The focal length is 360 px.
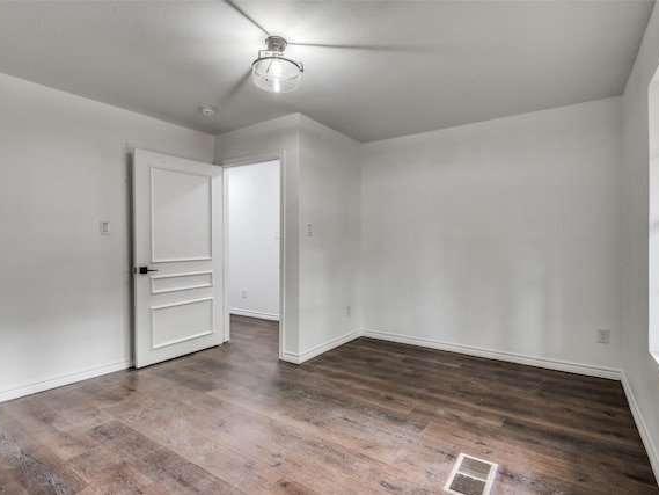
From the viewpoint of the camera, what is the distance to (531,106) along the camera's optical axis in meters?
3.14

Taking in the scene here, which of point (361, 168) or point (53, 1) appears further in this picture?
point (361, 168)

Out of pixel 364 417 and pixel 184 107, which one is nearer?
pixel 364 417

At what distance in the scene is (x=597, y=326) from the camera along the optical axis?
3015mm

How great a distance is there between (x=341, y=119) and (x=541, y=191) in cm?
203

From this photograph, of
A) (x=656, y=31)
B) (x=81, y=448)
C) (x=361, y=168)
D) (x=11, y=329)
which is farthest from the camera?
(x=361, y=168)

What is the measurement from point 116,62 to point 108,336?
2.28 meters

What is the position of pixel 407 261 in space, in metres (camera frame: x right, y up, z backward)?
(0.89, -0.16, -4.08)

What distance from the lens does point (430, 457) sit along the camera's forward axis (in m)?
1.95

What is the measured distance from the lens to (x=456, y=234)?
374cm

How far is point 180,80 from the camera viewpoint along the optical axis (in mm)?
2734

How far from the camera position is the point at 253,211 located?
5.71 m

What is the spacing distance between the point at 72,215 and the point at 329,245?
2.31 metres

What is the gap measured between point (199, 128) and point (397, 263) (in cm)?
264

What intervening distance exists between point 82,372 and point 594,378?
171 inches

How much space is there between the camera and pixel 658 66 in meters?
1.76

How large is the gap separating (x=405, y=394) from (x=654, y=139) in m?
2.27

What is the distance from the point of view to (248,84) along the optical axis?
2787 millimetres

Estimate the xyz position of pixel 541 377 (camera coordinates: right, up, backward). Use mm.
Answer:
(1828, -1117, -3032)

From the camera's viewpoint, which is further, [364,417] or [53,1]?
[364,417]

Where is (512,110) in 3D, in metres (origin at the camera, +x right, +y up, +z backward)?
(1.70, 1.26, -3.27)

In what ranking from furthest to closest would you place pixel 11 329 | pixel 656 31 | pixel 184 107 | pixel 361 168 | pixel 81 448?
1. pixel 361 168
2. pixel 184 107
3. pixel 11 329
4. pixel 81 448
5. pixel 656 31

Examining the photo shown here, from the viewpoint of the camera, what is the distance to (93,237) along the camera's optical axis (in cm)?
320
